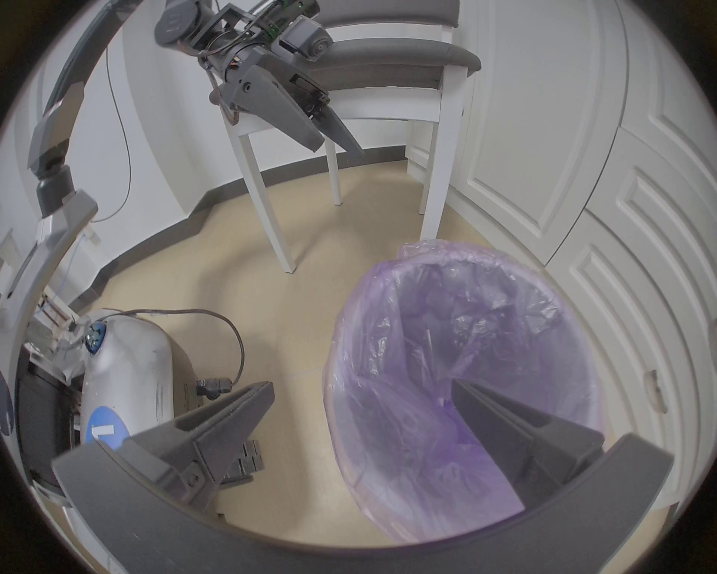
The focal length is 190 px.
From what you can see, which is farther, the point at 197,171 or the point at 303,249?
the point at 197,171

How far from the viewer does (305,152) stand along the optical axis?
0.867 meters

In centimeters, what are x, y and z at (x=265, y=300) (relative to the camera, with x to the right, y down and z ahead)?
(-23.8, 3.4, 46.3)

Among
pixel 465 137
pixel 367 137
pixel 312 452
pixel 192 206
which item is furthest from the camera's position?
pixel 367 137

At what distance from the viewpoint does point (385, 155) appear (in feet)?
3.236

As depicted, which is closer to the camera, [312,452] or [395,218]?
[312,452]

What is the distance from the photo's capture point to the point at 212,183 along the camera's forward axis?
2.597 ft

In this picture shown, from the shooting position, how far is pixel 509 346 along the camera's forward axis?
7.10 inches

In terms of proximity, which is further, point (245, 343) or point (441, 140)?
point (245, 343)

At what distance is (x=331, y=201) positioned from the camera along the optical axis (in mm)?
748

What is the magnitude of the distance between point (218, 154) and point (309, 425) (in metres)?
1.155

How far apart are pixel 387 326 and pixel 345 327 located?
33 millimetres

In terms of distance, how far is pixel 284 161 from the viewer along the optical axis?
0.861 m

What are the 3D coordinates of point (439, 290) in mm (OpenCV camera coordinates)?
(81, 4, 186)

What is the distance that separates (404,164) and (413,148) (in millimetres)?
251

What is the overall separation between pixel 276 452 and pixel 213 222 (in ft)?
3.113

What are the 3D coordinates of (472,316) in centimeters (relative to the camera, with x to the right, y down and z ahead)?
(13.0, 3.3, 20.0)

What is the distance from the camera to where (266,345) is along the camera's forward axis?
1.274ft

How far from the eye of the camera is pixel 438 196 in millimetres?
246

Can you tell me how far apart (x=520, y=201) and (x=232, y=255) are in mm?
877

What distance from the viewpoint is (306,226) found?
0.646 meters

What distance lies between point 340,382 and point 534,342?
0.205 m

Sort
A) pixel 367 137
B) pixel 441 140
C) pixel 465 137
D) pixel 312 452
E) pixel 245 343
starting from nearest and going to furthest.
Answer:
pixel 441 140 < pixel 312 452 < pixel 245 343 < pixel 465 137 < pixel 367 137
